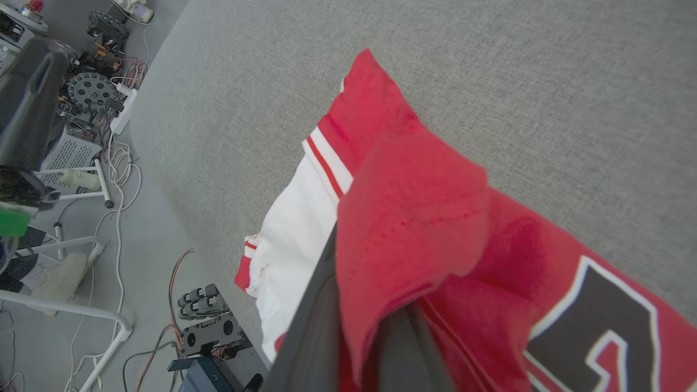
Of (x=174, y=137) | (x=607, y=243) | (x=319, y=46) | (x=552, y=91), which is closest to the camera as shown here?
(x=607, y=243)

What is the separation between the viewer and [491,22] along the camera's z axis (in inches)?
6.21

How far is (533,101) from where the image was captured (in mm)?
138

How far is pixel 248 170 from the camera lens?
237 mm

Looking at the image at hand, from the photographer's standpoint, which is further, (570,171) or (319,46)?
(319,46)

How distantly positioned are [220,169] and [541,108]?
0.256 metres

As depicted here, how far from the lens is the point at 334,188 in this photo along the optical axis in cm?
16.4

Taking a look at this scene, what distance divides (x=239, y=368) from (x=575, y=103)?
22.13 inches

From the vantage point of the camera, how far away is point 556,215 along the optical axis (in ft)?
0.406

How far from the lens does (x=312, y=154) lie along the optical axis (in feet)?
0.583

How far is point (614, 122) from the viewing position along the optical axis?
0.120 meters

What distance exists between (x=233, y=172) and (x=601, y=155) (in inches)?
10.17

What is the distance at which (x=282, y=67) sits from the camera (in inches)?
9.38

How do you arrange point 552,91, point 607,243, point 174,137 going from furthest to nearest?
point 174,137 → point 552,91 → point 607,243

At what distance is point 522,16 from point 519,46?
0.021 m

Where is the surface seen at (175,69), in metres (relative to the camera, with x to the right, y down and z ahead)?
(-0.225, -0.166, 0.347)

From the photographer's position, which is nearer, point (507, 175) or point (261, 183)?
point (507, 175)

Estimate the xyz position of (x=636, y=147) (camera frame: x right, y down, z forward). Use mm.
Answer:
(132, -22, 114)

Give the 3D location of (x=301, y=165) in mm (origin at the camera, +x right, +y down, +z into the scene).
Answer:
(-30, -20, 184)

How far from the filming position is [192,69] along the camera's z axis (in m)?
0.322

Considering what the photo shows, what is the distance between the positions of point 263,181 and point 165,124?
0.212 metres

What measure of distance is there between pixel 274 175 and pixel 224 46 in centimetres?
18.7

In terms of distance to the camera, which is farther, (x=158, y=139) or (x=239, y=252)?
(x=158, y=139)
